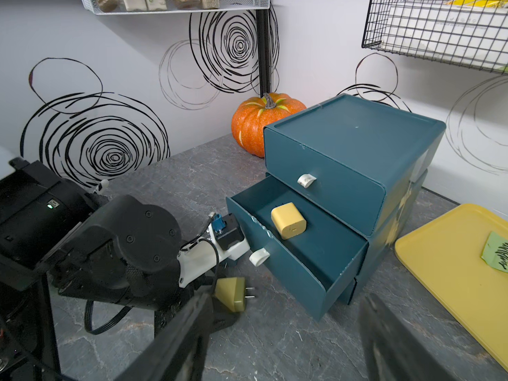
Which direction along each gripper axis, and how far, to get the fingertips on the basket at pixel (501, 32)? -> Right by 28 cm, then up by 11 cm, then forward by 28 cm.
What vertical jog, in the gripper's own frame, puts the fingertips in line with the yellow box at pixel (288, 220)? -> Down by 12 cm.
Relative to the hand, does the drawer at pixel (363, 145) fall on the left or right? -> Right.
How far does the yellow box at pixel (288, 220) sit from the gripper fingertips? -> 24 cm.
